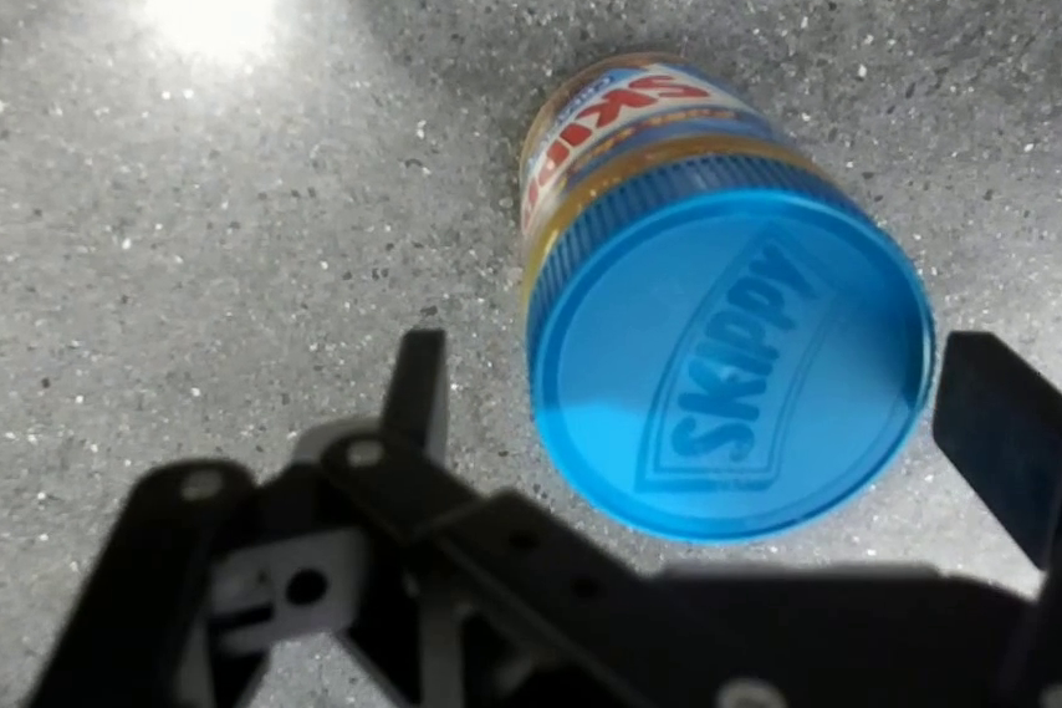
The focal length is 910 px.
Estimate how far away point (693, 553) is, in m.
0.337
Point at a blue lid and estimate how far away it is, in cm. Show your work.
Location: (734, 330)
Endpoints: (529, 348), (933, 348)
Apparent span = 933 − 529 = 404 px
Actual span ≈ 7.0 cm
Distance from the camera = focal length × actual span / apparent span = 910 × 7.0 / 404 = 15.8 cm
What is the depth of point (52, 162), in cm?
27.7
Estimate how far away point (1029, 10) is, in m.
0.263
